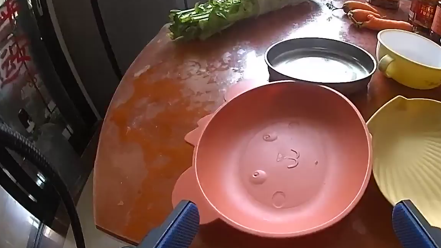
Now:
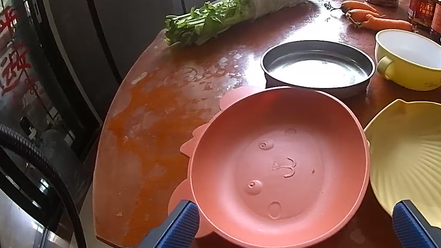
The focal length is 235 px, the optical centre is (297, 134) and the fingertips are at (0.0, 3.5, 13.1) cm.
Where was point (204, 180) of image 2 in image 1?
[209, 169]
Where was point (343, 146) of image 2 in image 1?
[346, 139]
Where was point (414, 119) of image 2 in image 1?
[414, 115]
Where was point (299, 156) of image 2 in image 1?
[302, 148]
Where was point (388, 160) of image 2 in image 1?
[389, 154]
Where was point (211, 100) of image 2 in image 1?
[215, 92]
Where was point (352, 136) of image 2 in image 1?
[355, 130]
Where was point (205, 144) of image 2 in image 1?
[210, 134]
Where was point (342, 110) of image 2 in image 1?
[345, 104]
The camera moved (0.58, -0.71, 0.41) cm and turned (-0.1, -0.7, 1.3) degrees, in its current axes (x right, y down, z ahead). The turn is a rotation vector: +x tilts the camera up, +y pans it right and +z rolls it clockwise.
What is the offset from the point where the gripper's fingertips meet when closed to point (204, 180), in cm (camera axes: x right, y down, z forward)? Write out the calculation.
In image 1: (209, 169)
Lens distortion: too large to triangulate
Depth ≈ 16.2 cm
Right of the camera ≈ -6.9 cm
Down from the camera ≈ 3.4 cm
Offset = (right, down, depth) − fingertips = (-6.9, 3.4, 16.2) − (0.0, 3.5, 13.1) = (-6.9, -0.1, 3.1) cm
Between the fingers? no
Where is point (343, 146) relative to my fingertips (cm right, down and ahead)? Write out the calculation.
In image 1: (346, 139)
Lens distortion: small
Corrected for the turn = (346, 139) rotated by (0.1, 0.7, -1.3) degrees = (349, 137)
Shift in y = 137 − 146 = -9 px, too small to triangulate
Depth ≈ 19.1 cm
Right of the camera = (x − centre x) × depth / focal length = (343 − 297) × 19.1 / 235 = 3.7 cm
Down from the camera = (y − centre y) × depth / focal length = (146 − 134) × 19.1 / 235 = 1.0 cm
Offset = (right, down, depth) − fingertips = (3.7, 1.0, 19.1) − (0.0, 3.5, 13.1) = (3.7, -2.5, 6.0) cm
Between the fingers? no
